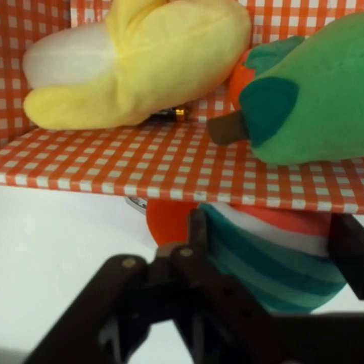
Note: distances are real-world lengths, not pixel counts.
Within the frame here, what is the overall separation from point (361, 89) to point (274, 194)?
5.2 cm

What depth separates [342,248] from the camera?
0.15 metres

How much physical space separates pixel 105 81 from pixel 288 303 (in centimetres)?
13.6

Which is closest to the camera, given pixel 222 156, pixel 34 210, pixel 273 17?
pixel 222 156

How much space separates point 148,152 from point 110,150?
0.80 inches

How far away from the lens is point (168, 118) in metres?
0.24

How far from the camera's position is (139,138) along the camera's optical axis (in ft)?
0.69

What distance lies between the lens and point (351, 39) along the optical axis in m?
0.14

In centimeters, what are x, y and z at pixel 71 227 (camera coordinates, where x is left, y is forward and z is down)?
(8.9, 30.4, 3.7)

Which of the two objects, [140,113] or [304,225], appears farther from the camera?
[140,113]

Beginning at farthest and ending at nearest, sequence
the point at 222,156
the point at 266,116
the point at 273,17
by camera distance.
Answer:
1. the point at 273,17
2. the point at 222,156
3. the point at 266,116

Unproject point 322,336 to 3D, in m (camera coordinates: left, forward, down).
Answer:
(-0.034, 0.087, 0.037)

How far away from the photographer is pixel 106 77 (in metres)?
0.19

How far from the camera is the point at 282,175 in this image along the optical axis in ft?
0.55

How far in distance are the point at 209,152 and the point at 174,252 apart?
0.264 ft

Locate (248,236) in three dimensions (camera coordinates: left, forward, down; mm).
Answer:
(-27, 153, 23)

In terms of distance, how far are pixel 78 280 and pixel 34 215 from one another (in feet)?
0.21

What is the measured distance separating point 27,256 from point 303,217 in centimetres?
25.0

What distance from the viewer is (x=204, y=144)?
7.94 inches

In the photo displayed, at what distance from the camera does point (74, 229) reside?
304 mm

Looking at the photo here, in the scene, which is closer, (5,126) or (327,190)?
(327,190)

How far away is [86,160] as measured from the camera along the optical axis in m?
0.18

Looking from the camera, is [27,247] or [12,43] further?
[27,247]
